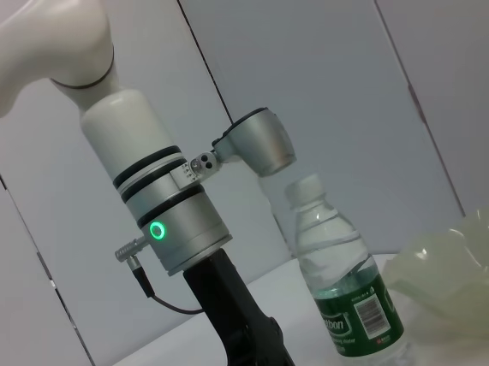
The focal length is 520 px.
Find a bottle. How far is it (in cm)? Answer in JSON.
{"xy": [339, 269], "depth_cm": 41.2}
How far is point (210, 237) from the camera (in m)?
0.36
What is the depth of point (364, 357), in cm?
42.0
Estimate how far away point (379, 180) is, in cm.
69.9
